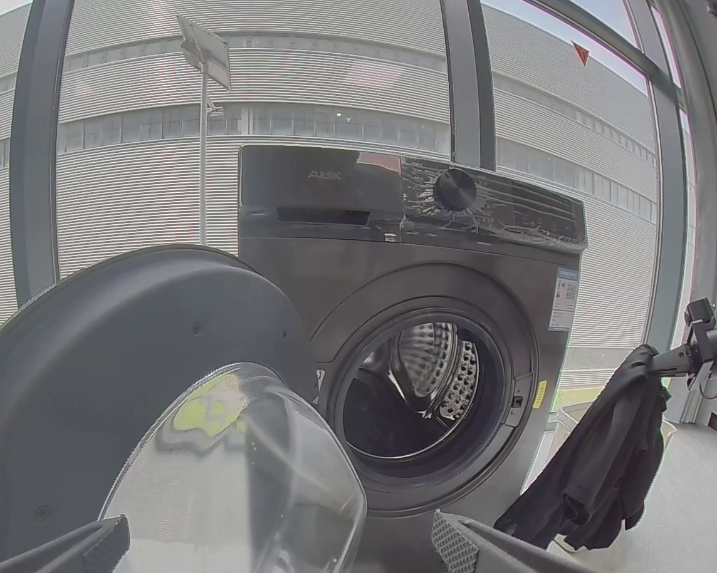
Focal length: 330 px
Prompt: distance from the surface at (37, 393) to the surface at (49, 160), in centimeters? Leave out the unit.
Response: 123.3

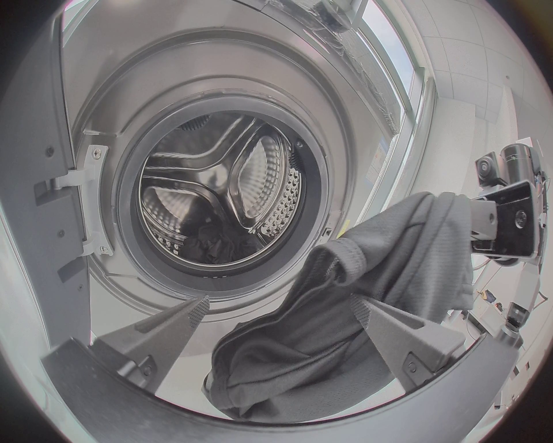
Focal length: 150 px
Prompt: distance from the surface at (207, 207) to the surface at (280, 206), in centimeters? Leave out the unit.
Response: 25.6

